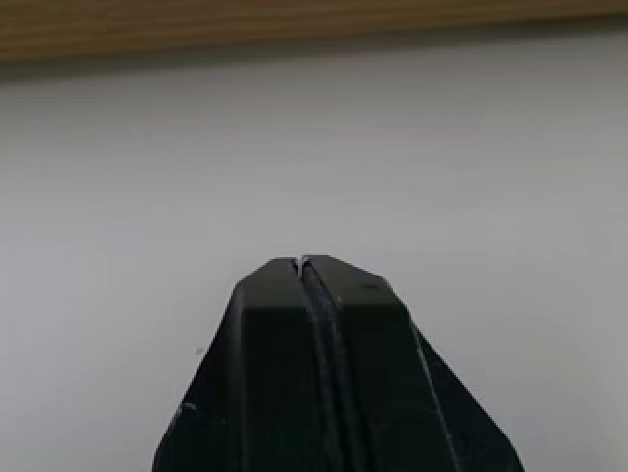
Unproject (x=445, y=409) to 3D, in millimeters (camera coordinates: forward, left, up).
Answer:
(70, -11, -15)

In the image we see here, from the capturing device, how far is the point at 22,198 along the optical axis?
0.11 metres

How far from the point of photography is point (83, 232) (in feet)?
0.35

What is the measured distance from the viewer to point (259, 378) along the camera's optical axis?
0.222 feet

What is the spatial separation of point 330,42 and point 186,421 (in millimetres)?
78

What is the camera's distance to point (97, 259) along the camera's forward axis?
10.7 centimetres

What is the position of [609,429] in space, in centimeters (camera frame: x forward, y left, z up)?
(11.0, -3.9, -2.6)

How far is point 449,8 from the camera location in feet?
0.40

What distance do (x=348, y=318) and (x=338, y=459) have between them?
1.4cm

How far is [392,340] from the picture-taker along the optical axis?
72 mm

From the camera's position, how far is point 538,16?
12.7 centimetres

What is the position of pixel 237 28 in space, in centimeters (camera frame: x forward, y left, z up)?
(11.4, 1.1, 3.1)

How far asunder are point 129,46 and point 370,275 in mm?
54

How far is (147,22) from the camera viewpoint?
0.11m

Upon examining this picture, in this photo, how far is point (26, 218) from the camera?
0.11 m
